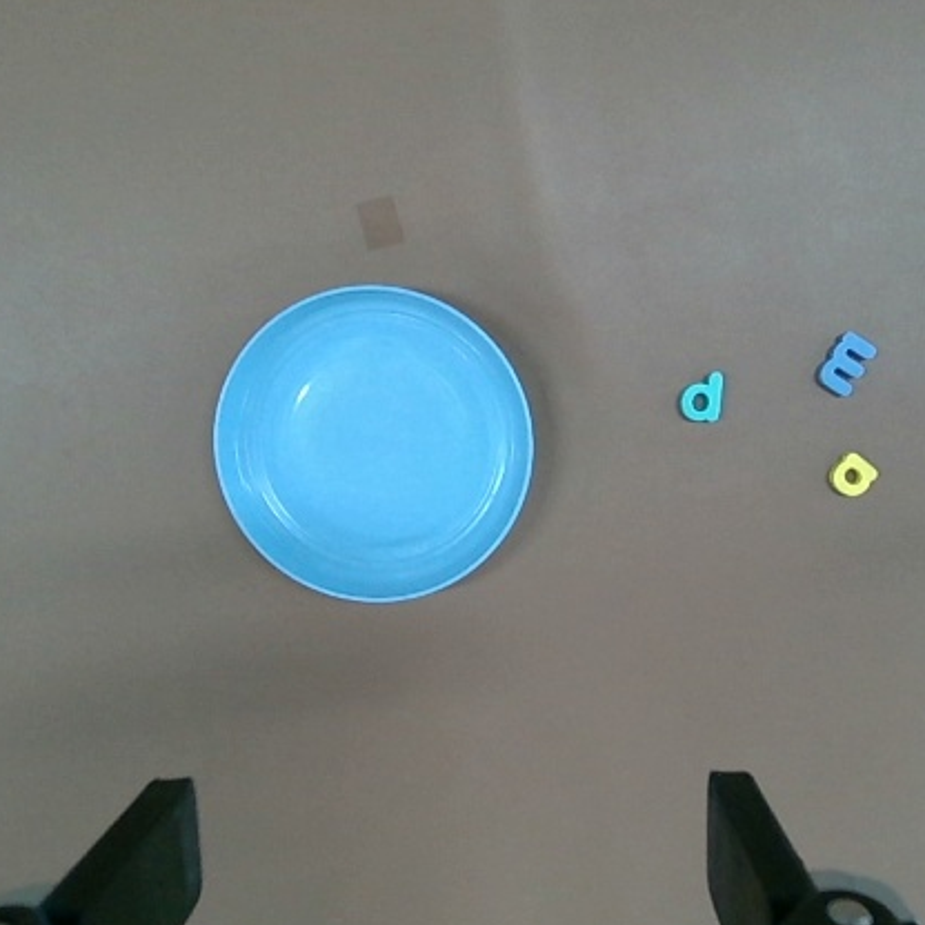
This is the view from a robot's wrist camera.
[request] Give the sideways, vertical and forward/back distances from the fingertips to the blue plate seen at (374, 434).
[reply] left 0.078 m, up 0.048 m, forward 0.395 m
